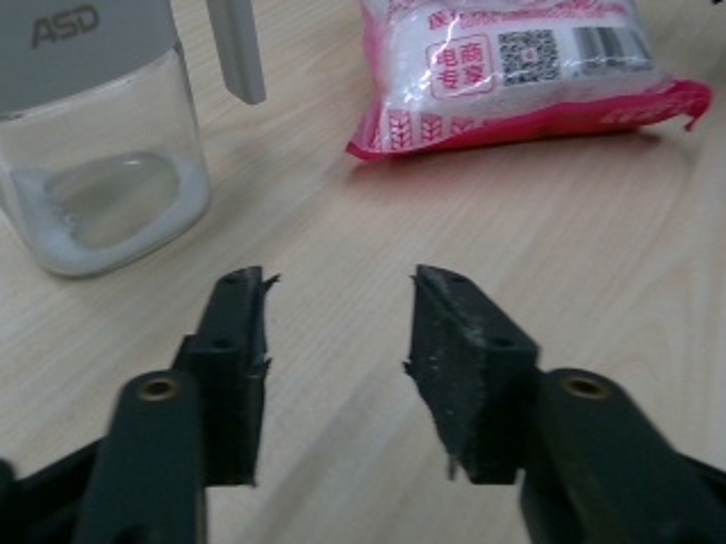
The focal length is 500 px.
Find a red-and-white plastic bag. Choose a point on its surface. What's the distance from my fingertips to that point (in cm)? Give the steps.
Where the fingertips would meet: at (342, 303), depth ~ 11.4 cm
Red-and-white plastic bag: at (499, 71), depth ~ 19.4 cm
Ahead = object depth - fingertip depth = 19.4 - 11.4 = 8.0 cm
Right of the fingertips ~ 6.9 cm
Down from the fingertips ~ -8.6 cm
Straight-line distance = sqrt(ahead**2 + right**2 + down**2) = sqrt(8.0**2 + 6.9**2 + (-8.6)**2) = 13.6 cm
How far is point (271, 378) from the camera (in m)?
0.150
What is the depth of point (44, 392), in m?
0.149
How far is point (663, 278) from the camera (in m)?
0.173
